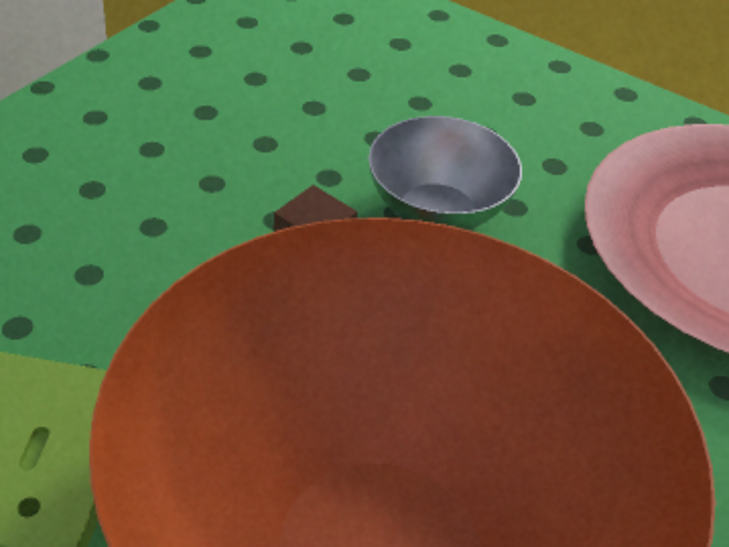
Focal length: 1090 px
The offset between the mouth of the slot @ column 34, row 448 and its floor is 0.4 cm.
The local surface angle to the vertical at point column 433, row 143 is 29 deg.
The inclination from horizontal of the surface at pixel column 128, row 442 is 59 deg.
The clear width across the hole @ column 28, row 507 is 0.9 cm.
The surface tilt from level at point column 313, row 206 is 0 deg.
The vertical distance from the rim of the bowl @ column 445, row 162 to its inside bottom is 3.4 cm.
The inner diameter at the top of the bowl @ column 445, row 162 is 8.1 cm.
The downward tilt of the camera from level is 45 deg.
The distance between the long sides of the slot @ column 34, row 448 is 0.8 cm.
